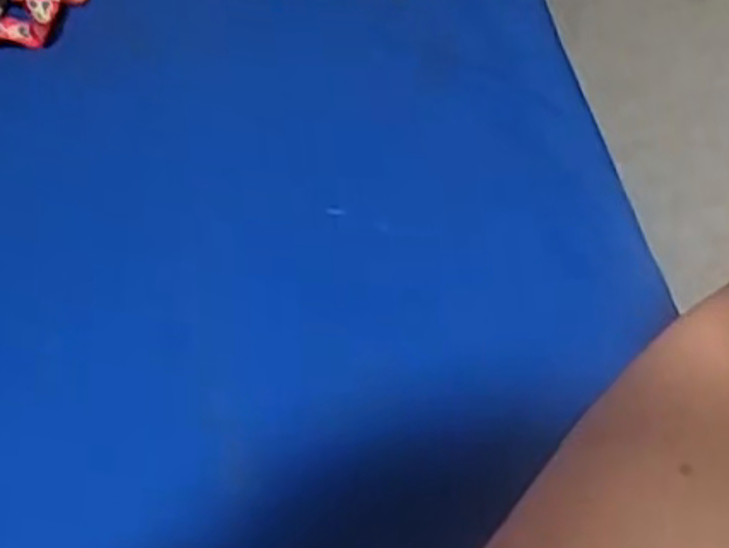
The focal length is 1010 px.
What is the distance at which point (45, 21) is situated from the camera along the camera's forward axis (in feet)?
2.09

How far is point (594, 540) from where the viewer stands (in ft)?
0.98

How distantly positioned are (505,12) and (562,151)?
0.13 m

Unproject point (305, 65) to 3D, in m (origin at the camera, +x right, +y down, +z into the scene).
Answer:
(-0.036, -0.129, 0.624)

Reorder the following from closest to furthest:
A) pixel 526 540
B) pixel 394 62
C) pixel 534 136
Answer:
pixel 526 540 → pixel 534 136 → pixel 394 62

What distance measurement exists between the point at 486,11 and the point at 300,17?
0.12m

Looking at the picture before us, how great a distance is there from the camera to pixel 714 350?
1.099 ft

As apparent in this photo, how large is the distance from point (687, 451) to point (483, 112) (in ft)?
0.96

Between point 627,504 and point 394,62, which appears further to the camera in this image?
point 394,62

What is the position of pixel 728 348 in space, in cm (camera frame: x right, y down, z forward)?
(12.2, 2.5, 33.3)

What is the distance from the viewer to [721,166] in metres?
1.67

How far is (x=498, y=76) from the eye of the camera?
0.59 metres

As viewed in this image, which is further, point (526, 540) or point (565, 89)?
point (565, 89)

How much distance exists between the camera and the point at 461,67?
598 millimetres

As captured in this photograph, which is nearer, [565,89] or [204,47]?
[565,89]

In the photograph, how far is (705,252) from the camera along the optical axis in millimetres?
1536

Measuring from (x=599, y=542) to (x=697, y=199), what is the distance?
139.4cm

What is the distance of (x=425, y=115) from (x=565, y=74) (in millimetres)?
85

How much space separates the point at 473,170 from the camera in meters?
0.54

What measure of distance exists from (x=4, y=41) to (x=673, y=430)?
0.50 metres

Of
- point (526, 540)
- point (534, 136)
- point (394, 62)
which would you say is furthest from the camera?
point (394, 62)

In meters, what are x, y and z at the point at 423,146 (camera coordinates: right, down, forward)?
(0.033, -0.071, 0.559)

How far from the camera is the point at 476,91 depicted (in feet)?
1.91
